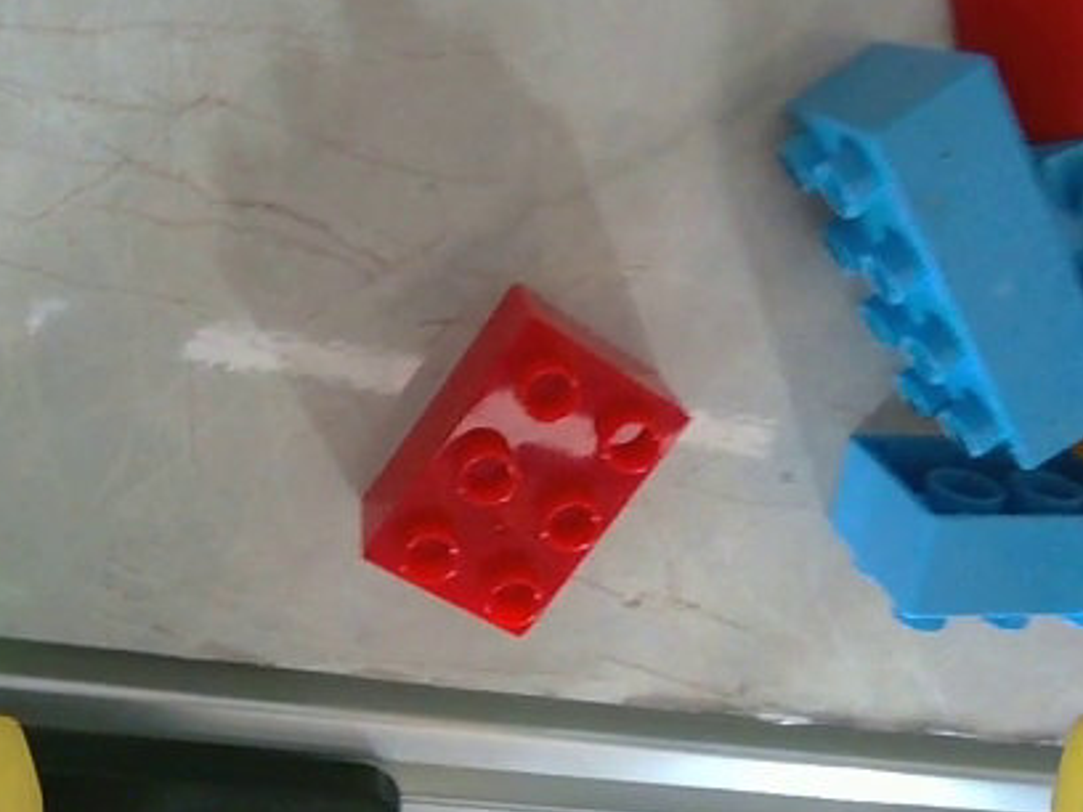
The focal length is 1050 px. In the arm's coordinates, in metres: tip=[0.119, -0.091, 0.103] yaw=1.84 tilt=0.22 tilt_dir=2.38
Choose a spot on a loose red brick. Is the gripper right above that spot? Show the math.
Loose red brick: pixel (526, 452)
Spot straight below the gripper: (453, 453)
Gap right in the image: about 0.011 m
Gap up in the image: about -0.001 m
Image right, in the arm's axes = (cos(yaw), sin(yaw)) = (cos(1.84), sin(1.84)) = (-0.266, 0.964)
Image up, in the arm's axes = (-sin(yaw), cos(yaw)) = (-0.964, -0.266)
Move = gap right * image right + gap up * image up = 0.011 * (-0.266, 0.964) + (-0.001) * (-0.964, -0.266) = (-0.002, 0.011) m
Goal = tip + move = (0.119, -0.091) + (-0.002, 0.011) = (0.117, -0.080) m
Distance to move = sqrt((-0.002)^2 + 0.011^2) = 0.011 m
Lined up (within 0.02 m)? 0.011 < 0.02, so yes
